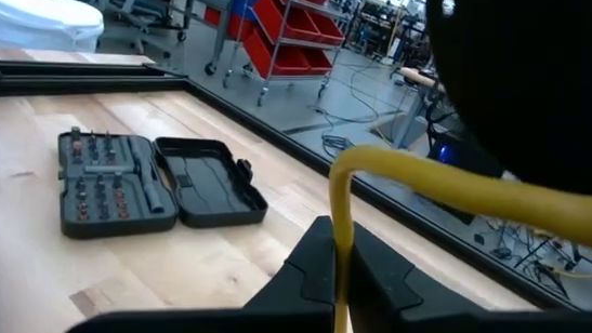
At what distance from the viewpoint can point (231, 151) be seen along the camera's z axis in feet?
1.656

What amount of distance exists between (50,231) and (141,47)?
3.487 m

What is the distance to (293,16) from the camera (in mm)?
3167

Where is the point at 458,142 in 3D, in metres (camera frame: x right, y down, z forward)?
(1.116, -0.166, 2.376)

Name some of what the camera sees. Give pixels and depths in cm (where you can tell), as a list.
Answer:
- yellow cord (336, 231)
- open black bit case (143, 183): 34.3 cm

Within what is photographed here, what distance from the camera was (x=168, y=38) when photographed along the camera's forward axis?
377.0 cm

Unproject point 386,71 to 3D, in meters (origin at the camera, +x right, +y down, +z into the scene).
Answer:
(1.306, -1.354, 5.017)

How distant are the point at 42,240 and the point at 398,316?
30.5 centimetres

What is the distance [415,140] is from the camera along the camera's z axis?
3282 mm

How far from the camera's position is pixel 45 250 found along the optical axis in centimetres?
26.6

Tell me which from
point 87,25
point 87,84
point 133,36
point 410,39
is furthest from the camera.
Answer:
point 410,39

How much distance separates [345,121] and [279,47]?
1012 mm

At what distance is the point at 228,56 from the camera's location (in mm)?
3556

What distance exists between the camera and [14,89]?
1.474 feet

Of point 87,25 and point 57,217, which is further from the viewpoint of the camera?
point 87,25

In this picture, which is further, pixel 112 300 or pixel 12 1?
pixel 12 1

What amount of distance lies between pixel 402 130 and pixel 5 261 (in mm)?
2891

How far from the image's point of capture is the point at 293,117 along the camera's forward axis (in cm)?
321.7
